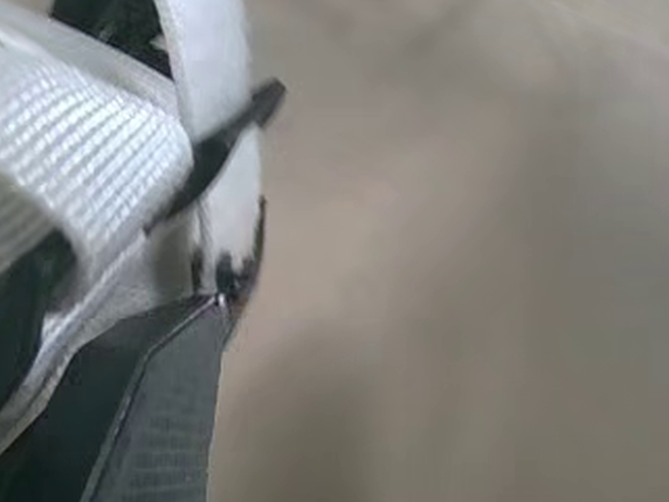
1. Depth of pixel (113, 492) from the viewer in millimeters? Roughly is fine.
63 mm.
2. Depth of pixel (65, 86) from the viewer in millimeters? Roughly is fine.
83 mm.
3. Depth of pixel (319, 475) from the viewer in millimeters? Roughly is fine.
138 mm.
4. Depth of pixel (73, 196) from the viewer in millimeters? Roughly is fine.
78 mm.
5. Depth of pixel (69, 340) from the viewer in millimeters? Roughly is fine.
87 mm.
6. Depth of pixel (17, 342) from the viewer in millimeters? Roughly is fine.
78 mm.
